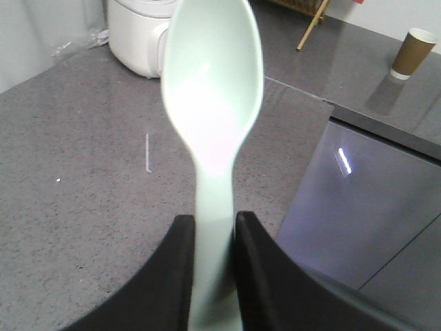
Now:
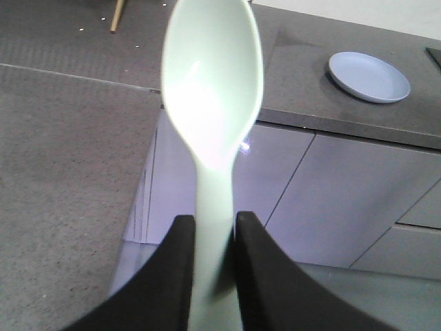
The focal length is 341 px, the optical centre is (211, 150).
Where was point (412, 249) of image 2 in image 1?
out of view
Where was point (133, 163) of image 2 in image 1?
[304, 150]
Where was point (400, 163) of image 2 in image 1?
out of view
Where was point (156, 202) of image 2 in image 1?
hidden
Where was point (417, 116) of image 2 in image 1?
out of view
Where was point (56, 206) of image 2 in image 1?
[245, 162]
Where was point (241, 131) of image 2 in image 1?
moved
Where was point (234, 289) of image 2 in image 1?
moved
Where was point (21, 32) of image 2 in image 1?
hidden
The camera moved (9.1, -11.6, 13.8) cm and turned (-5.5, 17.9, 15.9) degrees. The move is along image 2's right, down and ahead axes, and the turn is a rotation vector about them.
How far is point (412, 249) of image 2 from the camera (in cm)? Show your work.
Same point in image 1: out of view, so can't triangulate
Estimated depth ≈ 124.0 cm
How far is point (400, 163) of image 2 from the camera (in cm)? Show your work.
Same point in image 1: out of view, so can't triangulate
Estimated depth ≈ 91.6 cm
